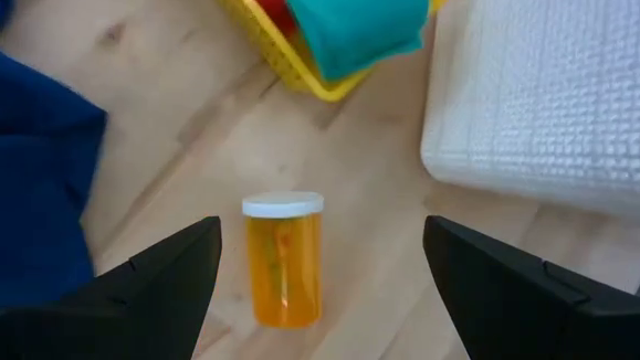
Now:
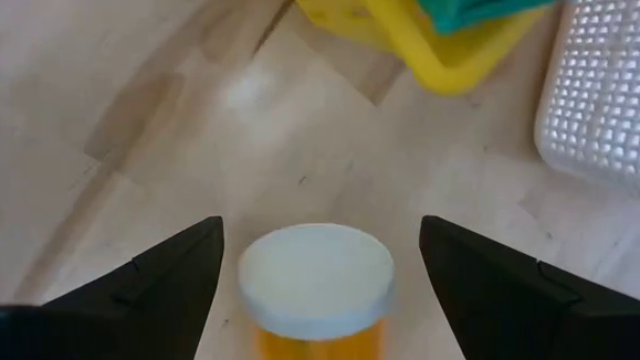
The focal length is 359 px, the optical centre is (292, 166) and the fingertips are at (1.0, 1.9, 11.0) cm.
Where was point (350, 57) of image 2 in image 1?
[309, 106]
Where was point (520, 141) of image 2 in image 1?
[413, 163]
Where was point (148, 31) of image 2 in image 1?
[211, 85]
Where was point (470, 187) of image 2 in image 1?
[384, 186]
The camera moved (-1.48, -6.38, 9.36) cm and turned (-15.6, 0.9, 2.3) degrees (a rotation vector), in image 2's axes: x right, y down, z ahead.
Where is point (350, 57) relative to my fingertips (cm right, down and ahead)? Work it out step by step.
Same point in image 1: (309, 106)
Lens distortion: small
Corrected for the turn = (309, 106) rotated by (15.6, -0.9, -2.3) degrees = (300, -3)
Disparity in y = -3 - 57 = -60 px
Pixels from centre = -3 - 166 = -169 px
Depth = (focal length * move down - pixels from centre * move ahead) / disparity = (359 * (-6.38) - (-169) * 9.36) / (-60) = (-2290.42 - (-1581.84)) / (-60) = -708.58 / (-60) = 11.8 cm
Right of the camera = (x - centre x) * depth / focal length = (350 - 292) * 11.8 / 359 = 1.9 cm
Down from the camera = (y - centre y) * depth / focal length = (57 - 166) * 11.8 / 359 = -3.6 cm
Offset = (right, down, depth) - fingertips = (1.9, -3.6, 11.8) - (1.0, 1.9, 11.0) = (0.9, -5.5, 0.8) cm
Between the fingers? no
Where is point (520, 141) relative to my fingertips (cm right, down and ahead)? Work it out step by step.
Same point in image 1: (413, 163)
Lens distortion: small
Corrected for the turn = (413, 163) rotated by (15.6, -0.9, -2.3) degrees = (409, 58)
Disparity in x = 409 - 520 = -111 px
Pixels from centre = 409 - 292 = 117 px
Depth = (focal length * move right - pixels from centre * move ahead) / disparity = (359 * (-1.48) - 117 * 9.36) / (-111) = (-531.32 - 1095.12) / (-111) = -1626.44 / (-111) = 14.7 cm
Right of the camera = (x - centre x) * depth / focal length = (520 - 292) * 14.7 / 359 = 9.3 cm
Down from the camera = (y - centre y) * depth / focal length = (141 - 166) * 14.7 / 359 = -1.0 cm
Offset = (right, down, depth) - fingertips = (9.3, -1.0, 14.7) - (1.0, 1.9, 11.0) = (8.3, -2.9, 3.7) cm
Between the fingers? no
